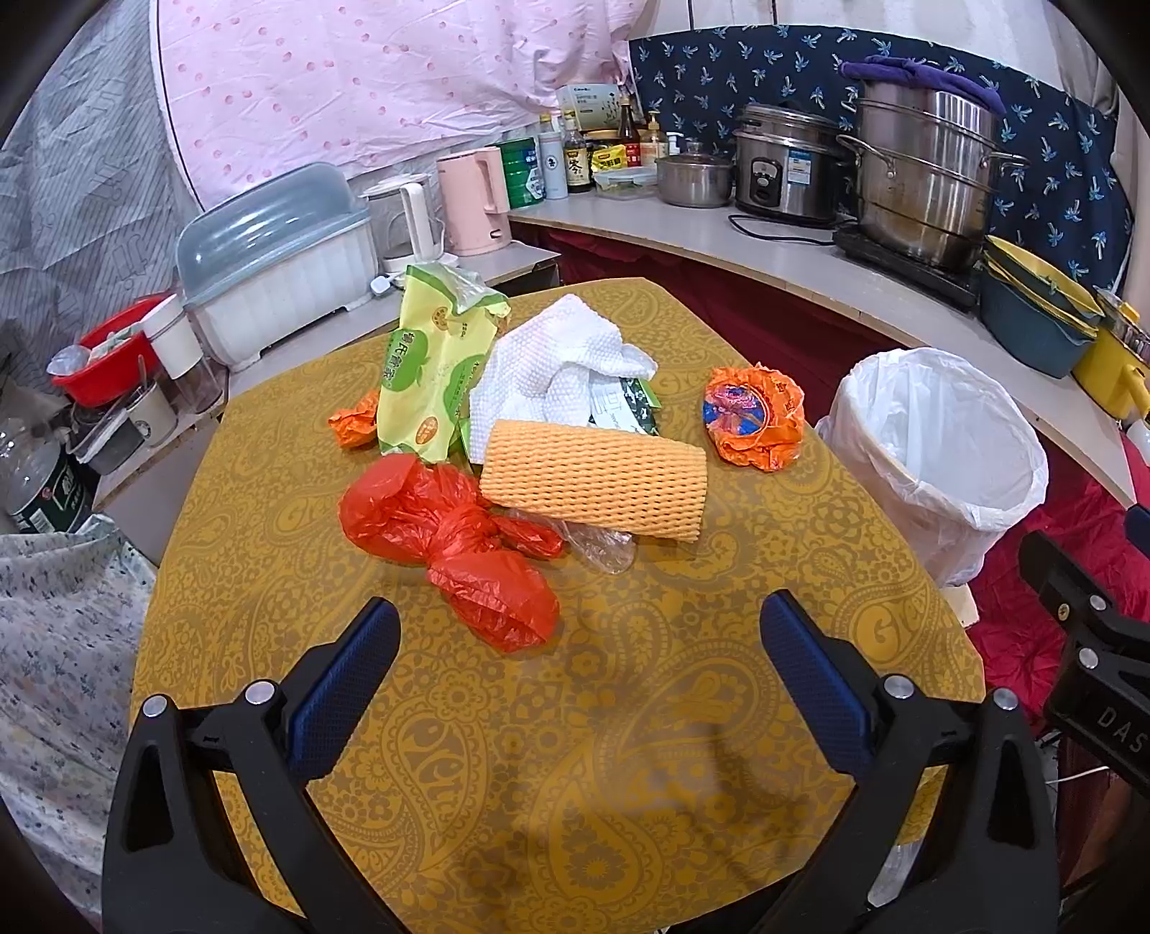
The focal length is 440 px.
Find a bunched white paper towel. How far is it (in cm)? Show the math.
Pixel: (561, 367)
Edge pixels: (470, 429), (619, 331)
Span in the image = √((619 − 470)² + (429 − 331)²) = 178 px
Actual span ≈ 13.0 cm
Depth = focal length × actual span ÷ span in the image = 440 × 13.0 ÷ 178 = 32.1 cm
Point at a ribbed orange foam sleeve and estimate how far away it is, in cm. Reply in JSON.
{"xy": [597, 478], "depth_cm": 26.2}
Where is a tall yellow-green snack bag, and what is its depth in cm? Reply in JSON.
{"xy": [432, 367], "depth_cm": 34.7}
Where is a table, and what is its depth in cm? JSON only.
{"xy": [647, 755], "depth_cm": 19.8}
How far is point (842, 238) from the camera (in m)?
0.580
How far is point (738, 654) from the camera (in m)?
0.232
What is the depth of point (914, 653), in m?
0.204
